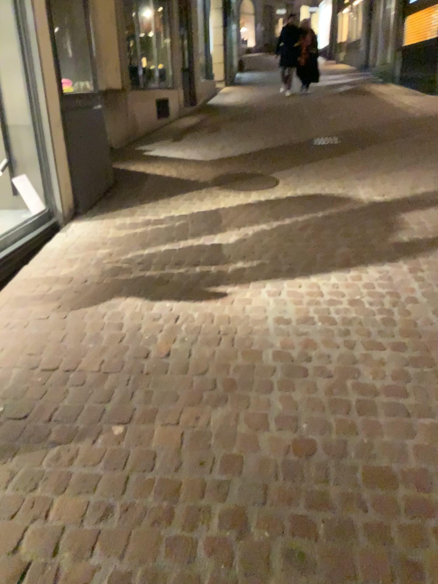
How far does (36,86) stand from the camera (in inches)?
142

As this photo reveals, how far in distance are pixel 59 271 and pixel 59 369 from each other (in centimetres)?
109

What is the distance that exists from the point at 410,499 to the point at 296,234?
238cm

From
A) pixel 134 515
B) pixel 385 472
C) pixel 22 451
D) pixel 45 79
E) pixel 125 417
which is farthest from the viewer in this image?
pixel 45 79

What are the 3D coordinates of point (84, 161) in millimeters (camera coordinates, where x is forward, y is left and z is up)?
(4316, 1184, 1095)

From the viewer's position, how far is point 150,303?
9.06 ft

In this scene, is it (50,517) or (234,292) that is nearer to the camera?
(50,517)

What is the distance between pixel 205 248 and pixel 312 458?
2.01 metres

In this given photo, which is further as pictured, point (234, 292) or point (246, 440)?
point (234, 292)

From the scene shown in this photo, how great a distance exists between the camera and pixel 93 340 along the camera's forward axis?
2.44 meters

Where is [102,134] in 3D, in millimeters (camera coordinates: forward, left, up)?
(4664, 1105, 1446)

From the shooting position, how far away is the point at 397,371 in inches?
84.9

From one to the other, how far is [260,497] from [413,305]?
60.8 inches

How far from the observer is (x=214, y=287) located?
116 inches

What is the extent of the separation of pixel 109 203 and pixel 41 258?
1250 mm

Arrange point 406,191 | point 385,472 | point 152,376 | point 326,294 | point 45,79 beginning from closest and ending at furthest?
1. point 385,472
2. point 152,376
3. point 326,294
4. point 45,79
5. point 406,191

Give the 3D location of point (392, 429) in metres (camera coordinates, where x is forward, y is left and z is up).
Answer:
(1.84, -0.66, -0.54)

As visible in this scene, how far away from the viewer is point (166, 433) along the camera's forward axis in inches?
72.9

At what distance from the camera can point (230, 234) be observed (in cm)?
371

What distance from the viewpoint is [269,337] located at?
8.00 feet

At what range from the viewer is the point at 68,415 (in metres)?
1.96

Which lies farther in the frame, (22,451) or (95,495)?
(22,451)

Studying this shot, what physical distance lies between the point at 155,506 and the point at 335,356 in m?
1.11
